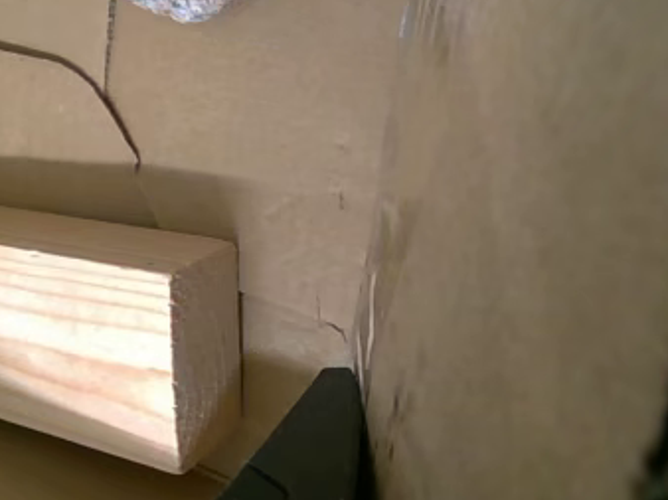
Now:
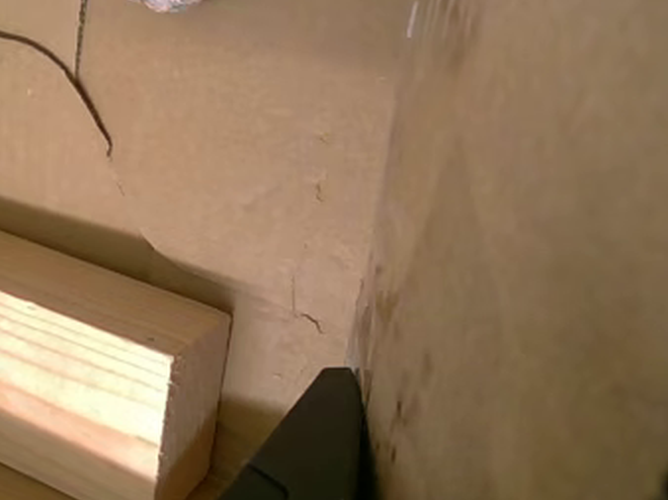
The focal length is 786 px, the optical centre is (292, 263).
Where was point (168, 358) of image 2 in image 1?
moved
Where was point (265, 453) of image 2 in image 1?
on the gripper
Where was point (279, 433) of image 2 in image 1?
on the gripper
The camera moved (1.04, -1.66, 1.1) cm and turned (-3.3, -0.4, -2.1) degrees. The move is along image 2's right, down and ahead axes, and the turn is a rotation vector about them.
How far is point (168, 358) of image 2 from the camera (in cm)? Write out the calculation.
Same point in image 1: it moved, so can't triangulate
Depth ≈ 22.5 cm
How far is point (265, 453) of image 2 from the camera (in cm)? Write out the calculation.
Same point in image 1: it moves with the camera, so can't triangulate
Depth ≈ 7.7 cm
